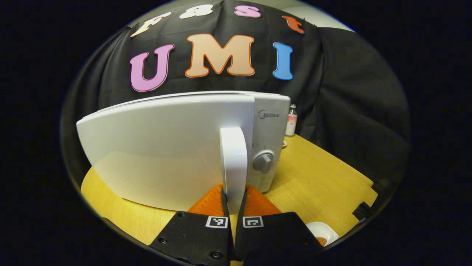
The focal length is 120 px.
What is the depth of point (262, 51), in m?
0.466
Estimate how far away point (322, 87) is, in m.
0.641
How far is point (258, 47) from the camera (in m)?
0.453
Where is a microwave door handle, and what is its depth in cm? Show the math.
Position in the image: (233, 162)
Opposite edges: (223, 171), (247, 169)
Size in pixels = √((247 − 223)² + (171 − 169)²) = 24 px
Actual size ≈ 2.0 cm
Depth = focal length × actual size ÷ size in pixels = 120 × 2.0 ÷ 24 = 10.0 cm
